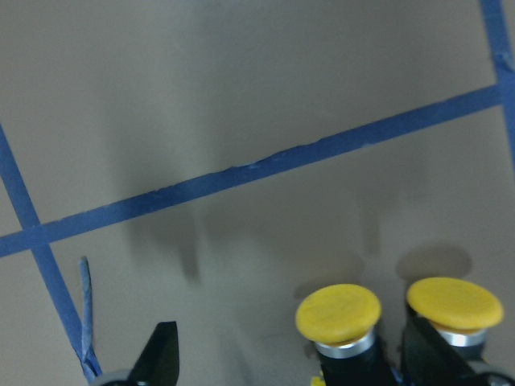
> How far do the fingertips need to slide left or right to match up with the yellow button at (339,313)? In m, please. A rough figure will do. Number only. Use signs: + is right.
+0.02
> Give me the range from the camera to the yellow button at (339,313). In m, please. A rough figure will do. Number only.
0.17
